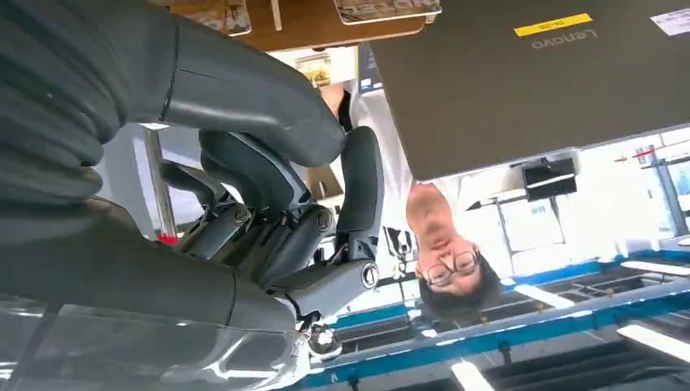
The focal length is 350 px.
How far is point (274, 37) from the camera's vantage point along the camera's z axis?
21.9cm

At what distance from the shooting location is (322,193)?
8.750ft

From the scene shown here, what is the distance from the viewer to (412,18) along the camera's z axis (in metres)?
0.225

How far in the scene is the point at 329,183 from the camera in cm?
271.1

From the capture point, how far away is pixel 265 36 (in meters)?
0.219

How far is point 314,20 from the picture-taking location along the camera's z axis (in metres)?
0.225
